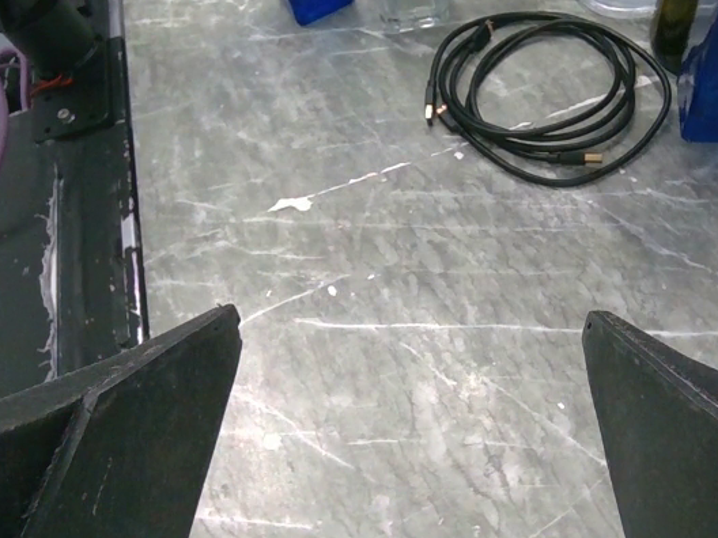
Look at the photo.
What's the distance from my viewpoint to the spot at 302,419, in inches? 15.2 inches
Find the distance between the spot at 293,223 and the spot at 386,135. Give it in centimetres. 10.4 centimetres
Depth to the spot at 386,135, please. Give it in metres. 0.473 metres
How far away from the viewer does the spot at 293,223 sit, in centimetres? 45.5 centimetres
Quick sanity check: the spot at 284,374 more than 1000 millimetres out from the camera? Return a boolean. false
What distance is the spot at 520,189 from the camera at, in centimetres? 42.3 centimetres
